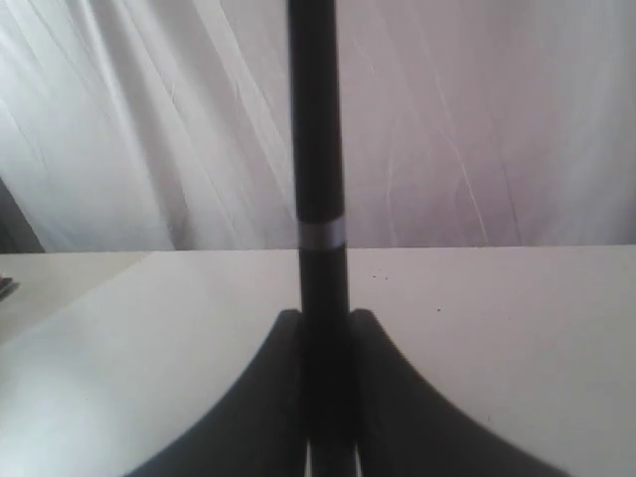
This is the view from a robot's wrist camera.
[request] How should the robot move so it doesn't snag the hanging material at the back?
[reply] Slowly, keeping clear of it
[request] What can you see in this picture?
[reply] A dark vertical bar with a grey band, dark angled parts at its base, a pale flat surface, pale hanging material behind it, and a small dark thing at the left edge.
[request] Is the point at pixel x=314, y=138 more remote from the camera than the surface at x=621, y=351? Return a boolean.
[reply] false
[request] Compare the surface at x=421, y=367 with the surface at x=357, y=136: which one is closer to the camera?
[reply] the surface at x=421, y=367
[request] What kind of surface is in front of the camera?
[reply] A plain, pale flat surface
